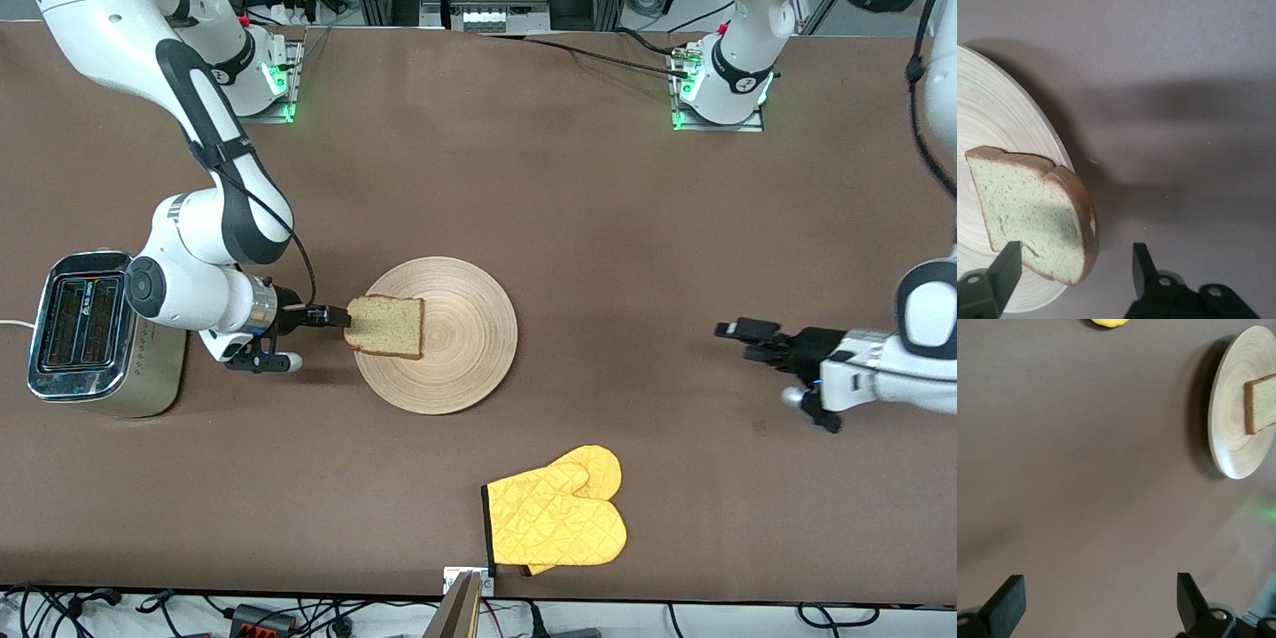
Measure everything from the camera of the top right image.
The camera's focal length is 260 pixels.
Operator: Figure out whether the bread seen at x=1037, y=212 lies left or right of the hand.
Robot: left
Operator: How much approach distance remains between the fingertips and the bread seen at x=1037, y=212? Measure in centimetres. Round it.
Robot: approximately 5 centimeters
